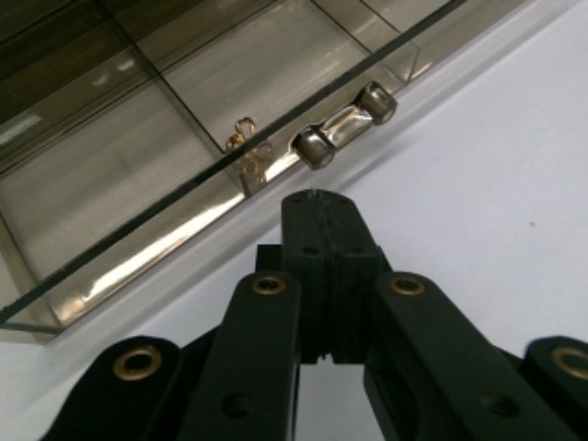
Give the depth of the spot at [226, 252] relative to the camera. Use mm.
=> Maybe 129 mm.
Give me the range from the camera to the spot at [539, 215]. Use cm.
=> Maybe 12.7 cm.
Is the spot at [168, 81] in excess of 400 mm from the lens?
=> no
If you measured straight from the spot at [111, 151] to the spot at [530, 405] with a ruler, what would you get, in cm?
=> About 14.6 cm apart.
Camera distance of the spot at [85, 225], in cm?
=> 13.6 cm, roughly.
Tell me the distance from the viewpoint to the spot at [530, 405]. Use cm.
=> Roughly 4.8 cm from the viewpoint.
